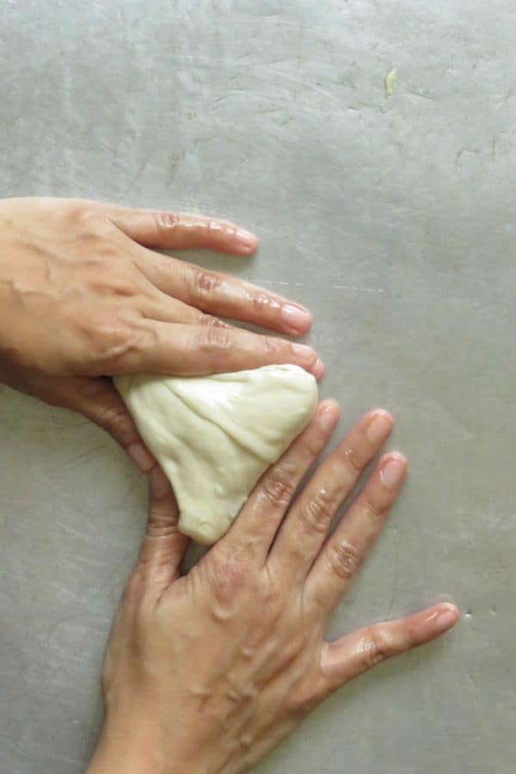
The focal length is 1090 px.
- What distance separates the triangular dough located at (218, 434) from the camera? (Unit: meters) Leave out the unit.
= 0.482
- I'd like to know the distance between the triangular dough located at (218, 434) and the point at (270, 383). (Unit: meters) Leave out the unit.
= 0.033
- I want to know how far the point at (270, 383) is from the camera. (Unit: meters) Leave out the unit.
= 0.485
- i need the depth for the point at (315, 360)
(Unit: meters) Leave out the unit.
= 0.509
- Could you check if the point at (106, 323) is closer to the camera than 1 metre?
= Yes.
- Can you tell if the point at (76, 261) is more than 1.2 metres away from the camera?
= No.
